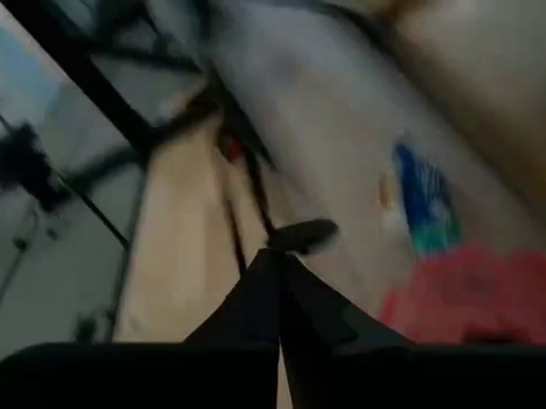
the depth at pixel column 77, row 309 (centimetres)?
Pixel column 77, row 309 sits about 148.0 centimetres away.
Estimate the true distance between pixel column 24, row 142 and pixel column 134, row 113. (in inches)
Close to 9.6 inches.
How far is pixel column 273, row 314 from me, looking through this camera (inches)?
It's about 2.7 inches away.
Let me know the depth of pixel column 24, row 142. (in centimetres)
It's 67.4 centimetres away.
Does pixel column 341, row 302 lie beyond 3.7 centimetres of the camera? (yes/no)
Yes
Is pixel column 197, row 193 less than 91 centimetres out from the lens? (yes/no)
Yes
